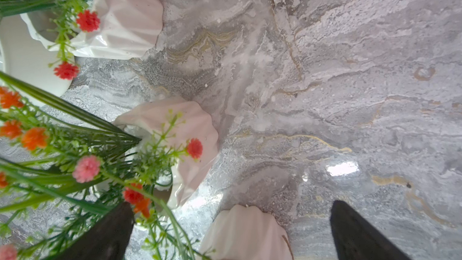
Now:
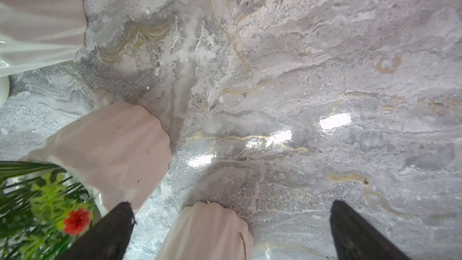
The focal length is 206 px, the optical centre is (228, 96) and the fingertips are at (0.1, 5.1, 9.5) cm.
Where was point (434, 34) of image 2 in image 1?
[461, 50]
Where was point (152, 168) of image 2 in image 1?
[201, 161]
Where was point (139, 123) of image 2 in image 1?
[198, 113]
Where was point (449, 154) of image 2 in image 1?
out of view
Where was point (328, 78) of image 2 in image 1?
[372, 83]
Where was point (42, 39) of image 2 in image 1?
[135, 30]
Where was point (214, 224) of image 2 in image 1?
[257, 223]
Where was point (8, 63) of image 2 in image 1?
[107, 44]
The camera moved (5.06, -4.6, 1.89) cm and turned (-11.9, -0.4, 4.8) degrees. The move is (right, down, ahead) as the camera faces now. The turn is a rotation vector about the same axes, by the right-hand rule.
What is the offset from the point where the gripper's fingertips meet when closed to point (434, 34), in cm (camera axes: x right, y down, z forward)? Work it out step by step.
In image 1: (461, 50)
Lens distortion: small
Corrected for the turn = (461, 50) rotated by (11.9, 0.4, -4.8) degrees = (477, -20)
Shift in y = -20 − 34 = -54 px
Pixels from centre = -20 − 96 = -116 px
Depth = (focal length × move down − pixels from centre × move ahead) ÷ shift = (206 × (-4.6) − (-116) × 1.89) ÷ (-54) = (-947.6 − (-219.24)) ÷ (-54) = -728.36 ÷ (-54) = 13.5 cm
Right of the camera ≈ 13.6 cm
Down from the camera ≈ -3.8 cm
From the fingertips = (right, down, depth) − fingertips = (13.6, -3.8, 13.5) − (0.1, 5.1, 9.5) = (13.5, -8.9, 4.0) cm
Would closing now pinch that exact spot? no
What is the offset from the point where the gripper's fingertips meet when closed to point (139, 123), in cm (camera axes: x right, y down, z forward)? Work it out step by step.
In image 1: (198, 113)
Lens distortion: small
Corrected for the turn = (198, 113) rotated by (11.9, 0.4, -4.8) degrees = (199, 73)
Shift in x = 199 − 139 = 60 px
Pixels from centre = 199 − 228 = -29 px
Depth = (focal length × move right − pixels from centre × move ahead) ÷ shift = (206 × 5.06 − (-29) × 1.89) ÷ 60 = (1042.36 − (-54.81)) ÷ 60 = 1097.17 ÷ 60 = 18.3 cm
Right of the camera ≈ -7.9 cm
Down from the camera ≈ 2.2 cm
From the fingertips = (right, down, depth) − fingertips = (-7.9, 2.2, 18.3) − (0.1, 5.1, 9.5) = (-8.0, -2.9, 8.8) cm
Would closing now pinch that exact spot? no
